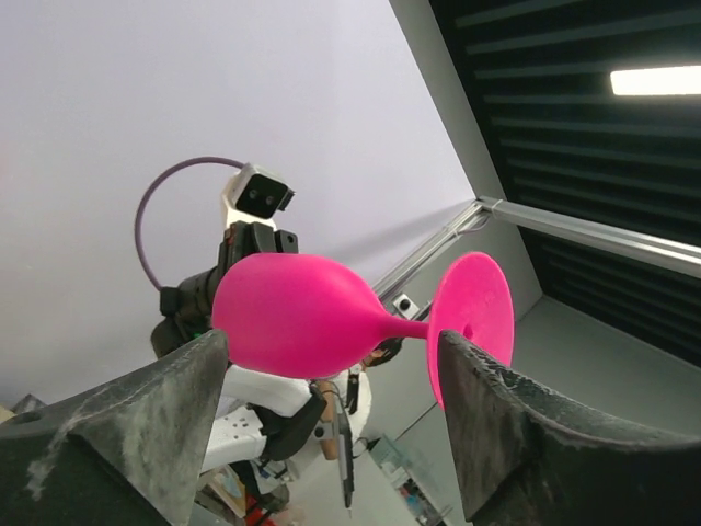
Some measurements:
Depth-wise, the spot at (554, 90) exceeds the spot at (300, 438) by 147.0 cm.
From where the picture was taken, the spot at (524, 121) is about 238.9 cm away.
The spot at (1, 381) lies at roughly 69.5 cm from the camera.
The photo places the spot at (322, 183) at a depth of 82.0 cm.
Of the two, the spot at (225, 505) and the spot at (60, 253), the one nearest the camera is the spot at (60, 253).
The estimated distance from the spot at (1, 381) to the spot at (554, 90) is 236.8 cm.
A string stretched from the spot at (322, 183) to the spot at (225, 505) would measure 79.8 cm.
